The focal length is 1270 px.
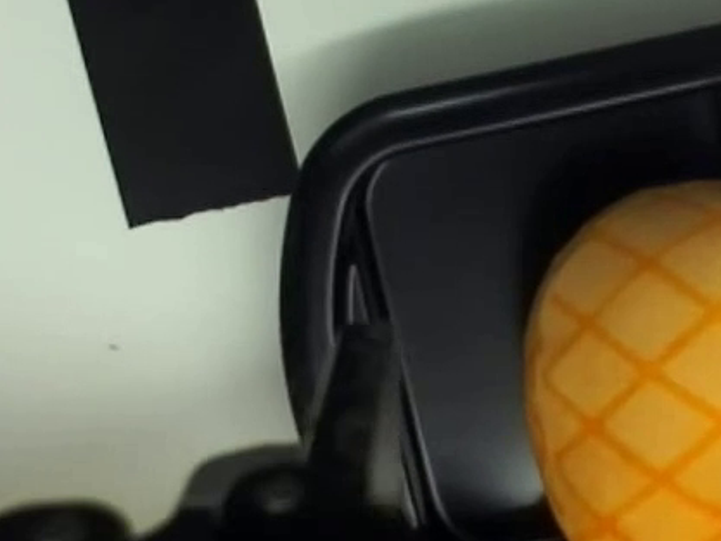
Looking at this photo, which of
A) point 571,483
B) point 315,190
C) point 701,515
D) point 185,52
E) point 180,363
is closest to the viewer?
point 701,515

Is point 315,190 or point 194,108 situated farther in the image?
point 194,108

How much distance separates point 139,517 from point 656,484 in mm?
171

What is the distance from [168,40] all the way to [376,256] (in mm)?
82

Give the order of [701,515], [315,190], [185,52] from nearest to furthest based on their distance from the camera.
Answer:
[701,515] → [315,190] → [185,52]

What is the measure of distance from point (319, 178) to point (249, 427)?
0.294 ft

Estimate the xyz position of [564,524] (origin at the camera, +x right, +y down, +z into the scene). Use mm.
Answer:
(50, 62, 308)

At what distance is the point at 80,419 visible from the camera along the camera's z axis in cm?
38.2

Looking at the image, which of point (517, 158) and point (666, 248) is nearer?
point (666, 248)

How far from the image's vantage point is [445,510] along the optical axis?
370 millimetres

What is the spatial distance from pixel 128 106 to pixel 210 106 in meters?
0.02

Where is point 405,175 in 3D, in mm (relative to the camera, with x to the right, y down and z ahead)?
(13, -26, 350)

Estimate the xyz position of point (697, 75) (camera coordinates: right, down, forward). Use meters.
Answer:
(0.083, -0.048, 0.305)

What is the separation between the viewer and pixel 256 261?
0.36 m

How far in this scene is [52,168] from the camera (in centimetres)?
36.5

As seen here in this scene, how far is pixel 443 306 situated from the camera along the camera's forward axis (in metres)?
0.36

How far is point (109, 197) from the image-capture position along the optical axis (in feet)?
1.20

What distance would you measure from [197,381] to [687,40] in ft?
0.56

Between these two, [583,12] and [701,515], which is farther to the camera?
[583,12]

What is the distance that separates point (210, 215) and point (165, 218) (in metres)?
0.01

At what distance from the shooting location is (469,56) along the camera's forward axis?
1.123 ft

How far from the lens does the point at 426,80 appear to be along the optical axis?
34.5 cm

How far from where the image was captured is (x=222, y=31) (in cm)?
34.9
